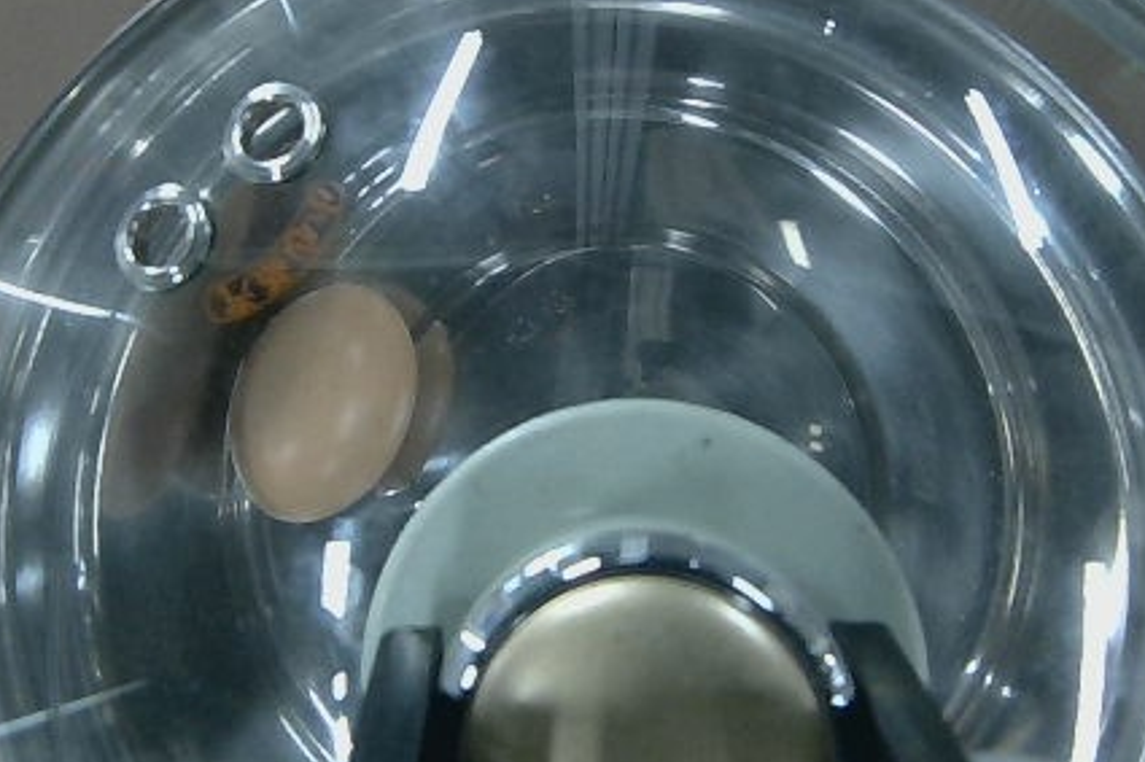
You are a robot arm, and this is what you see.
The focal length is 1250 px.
Q1. Looking at the picture, what's the actual width of the egg seen at [321, 407]?
Options: 3.9in | 2.5in | 1.6in
A1. 1.6in

